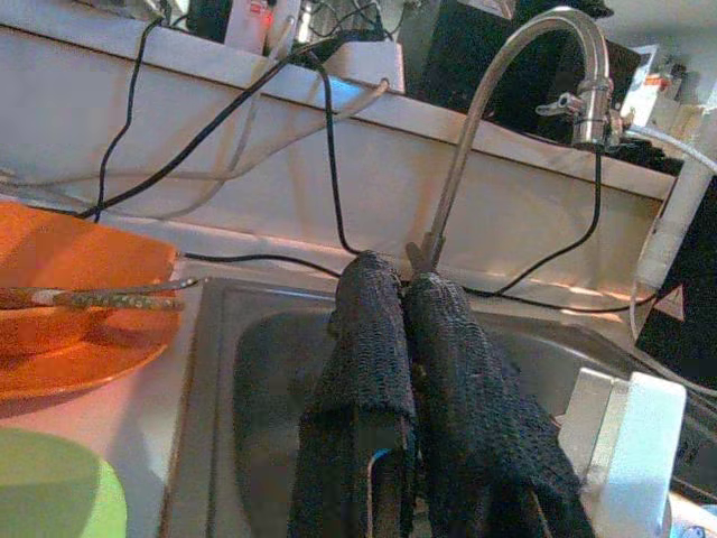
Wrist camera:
In terms of distance to the camera, between the point at [147, 222] and the point at [123, 304] the larger belongs to the point at [147, 222].
Looking through the camera, the point at [141, 194] is about 48.8 centimetres away.
The distance between the lens and the point at [642, 418] is 11.2 centimetres.
